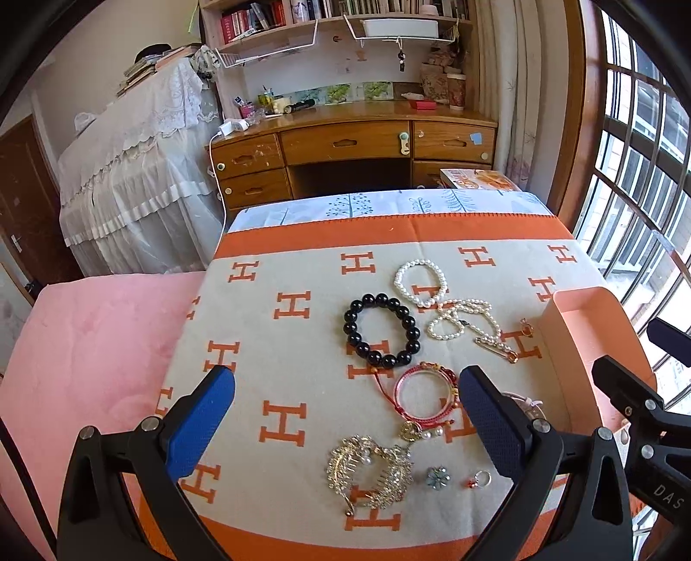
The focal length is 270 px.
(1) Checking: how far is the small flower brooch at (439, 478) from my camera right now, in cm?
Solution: About 17.5 centimetres
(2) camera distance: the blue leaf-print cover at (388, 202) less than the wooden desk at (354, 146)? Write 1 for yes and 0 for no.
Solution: 1
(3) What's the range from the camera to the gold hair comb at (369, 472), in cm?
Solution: About 18.9 centimetres
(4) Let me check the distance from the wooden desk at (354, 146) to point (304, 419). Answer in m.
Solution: About 0.934 metres
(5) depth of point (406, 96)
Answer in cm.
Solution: About 105.4 centimetres
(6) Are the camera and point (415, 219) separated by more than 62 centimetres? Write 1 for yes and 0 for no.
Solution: 0
